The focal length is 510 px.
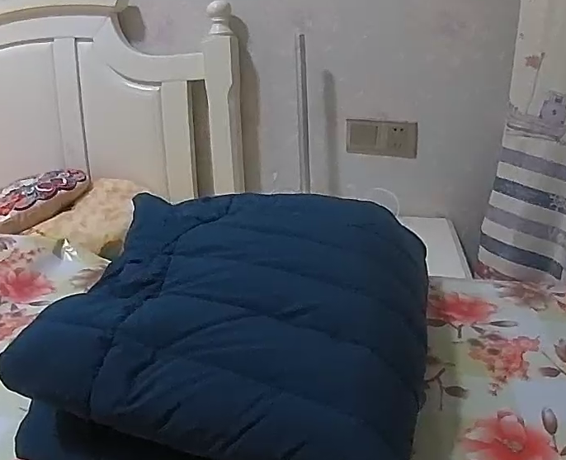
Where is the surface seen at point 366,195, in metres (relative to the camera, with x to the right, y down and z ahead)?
(0.216, -0.094, 1.320)

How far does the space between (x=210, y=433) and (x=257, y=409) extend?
1.09 inches

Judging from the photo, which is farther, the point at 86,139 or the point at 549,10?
the point at 86,139

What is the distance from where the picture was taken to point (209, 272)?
34.0 centimetres

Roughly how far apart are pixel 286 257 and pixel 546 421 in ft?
0.78

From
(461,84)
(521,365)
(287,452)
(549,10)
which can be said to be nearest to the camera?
(287,452)

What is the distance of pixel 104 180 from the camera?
52.83 inches

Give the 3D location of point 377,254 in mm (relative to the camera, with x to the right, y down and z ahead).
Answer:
(73, 18, 392)

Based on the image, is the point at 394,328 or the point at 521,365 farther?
the point at 521,365

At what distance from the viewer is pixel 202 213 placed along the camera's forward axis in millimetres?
443

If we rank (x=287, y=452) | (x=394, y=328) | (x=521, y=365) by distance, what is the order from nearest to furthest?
1. (x=287, y=452)
2. (x=394, y=328)
3. (x=521, y=365)

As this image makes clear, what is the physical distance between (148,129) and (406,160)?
67.5cm

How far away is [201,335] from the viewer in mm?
282

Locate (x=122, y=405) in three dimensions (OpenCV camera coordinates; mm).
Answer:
(-88, 92, 256)

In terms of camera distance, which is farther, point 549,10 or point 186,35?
point 186,35

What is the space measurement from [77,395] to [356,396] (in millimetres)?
156

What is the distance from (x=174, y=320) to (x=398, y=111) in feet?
3.52

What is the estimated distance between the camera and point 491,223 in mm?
984

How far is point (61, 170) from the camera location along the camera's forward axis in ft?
4.12

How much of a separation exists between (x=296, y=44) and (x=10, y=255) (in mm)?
870

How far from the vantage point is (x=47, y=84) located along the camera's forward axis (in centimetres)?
134.3

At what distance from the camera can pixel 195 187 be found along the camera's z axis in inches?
53.63

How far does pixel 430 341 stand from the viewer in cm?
45.6
